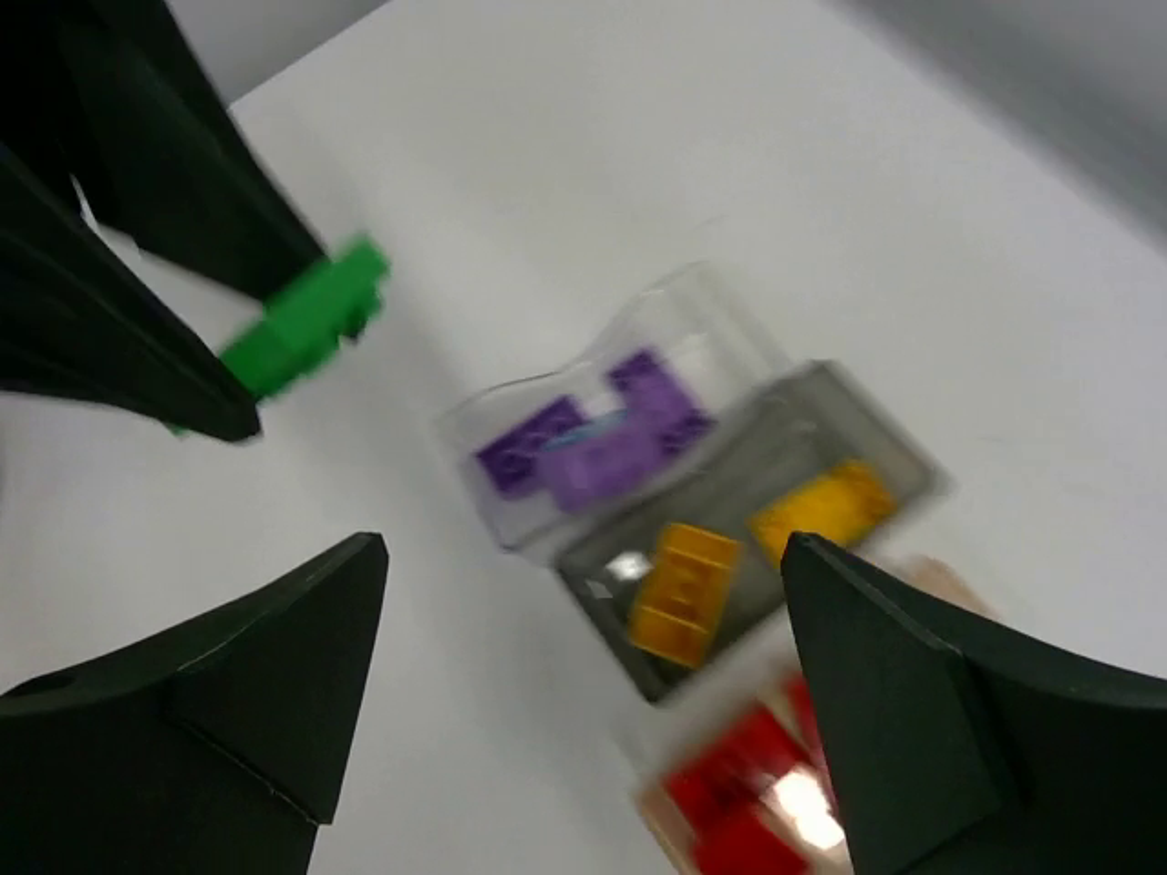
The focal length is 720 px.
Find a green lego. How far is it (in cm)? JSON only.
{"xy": [334, 299], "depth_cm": 14.0}
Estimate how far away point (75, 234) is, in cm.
12.7
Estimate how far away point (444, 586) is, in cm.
39.7
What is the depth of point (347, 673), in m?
0.12
